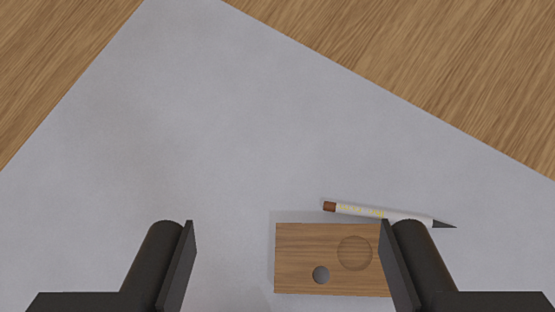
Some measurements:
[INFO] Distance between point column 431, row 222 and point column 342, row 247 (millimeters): 100
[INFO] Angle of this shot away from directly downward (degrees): 19
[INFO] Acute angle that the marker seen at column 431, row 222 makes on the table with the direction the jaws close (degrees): 11
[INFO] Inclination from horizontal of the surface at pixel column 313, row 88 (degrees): 0
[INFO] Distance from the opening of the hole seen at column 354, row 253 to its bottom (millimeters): 6
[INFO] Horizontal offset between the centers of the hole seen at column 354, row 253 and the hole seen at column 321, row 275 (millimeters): 42
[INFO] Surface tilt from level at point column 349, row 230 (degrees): 0
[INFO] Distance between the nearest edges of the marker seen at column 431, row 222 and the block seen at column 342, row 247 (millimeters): 5
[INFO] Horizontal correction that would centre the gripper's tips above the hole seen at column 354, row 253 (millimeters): 33
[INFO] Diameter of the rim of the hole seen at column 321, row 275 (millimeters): 19
